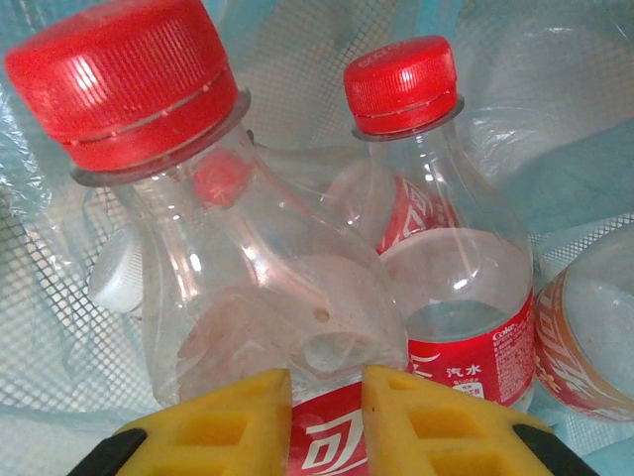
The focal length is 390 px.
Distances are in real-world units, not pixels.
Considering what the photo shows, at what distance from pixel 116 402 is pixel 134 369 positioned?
0.013m

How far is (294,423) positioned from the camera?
0.098 metres

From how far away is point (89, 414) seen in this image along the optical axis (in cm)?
13.8

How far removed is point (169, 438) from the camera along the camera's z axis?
61mm

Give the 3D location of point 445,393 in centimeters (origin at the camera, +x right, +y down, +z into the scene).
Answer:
(2.4, 2.8, 7.3)

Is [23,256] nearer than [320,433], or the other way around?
[320,433]

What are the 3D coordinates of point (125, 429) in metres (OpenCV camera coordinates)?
(-0.031, 0.031, 0.063)

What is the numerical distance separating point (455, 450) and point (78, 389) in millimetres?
134

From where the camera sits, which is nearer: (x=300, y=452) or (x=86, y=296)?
(x=300, y=452)

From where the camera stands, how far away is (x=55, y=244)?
13.0 cm

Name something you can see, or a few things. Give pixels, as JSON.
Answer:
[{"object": "red-capped bottle", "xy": [228, 268]}]

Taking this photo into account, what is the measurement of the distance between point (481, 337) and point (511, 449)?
0.240 ft

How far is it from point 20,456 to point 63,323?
0.135 feet

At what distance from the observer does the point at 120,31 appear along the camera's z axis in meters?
0.060

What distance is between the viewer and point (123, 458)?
0.056 metres

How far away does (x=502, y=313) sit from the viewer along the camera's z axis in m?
0.127

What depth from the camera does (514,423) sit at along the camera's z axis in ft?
0.204

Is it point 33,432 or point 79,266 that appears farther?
point 79,266
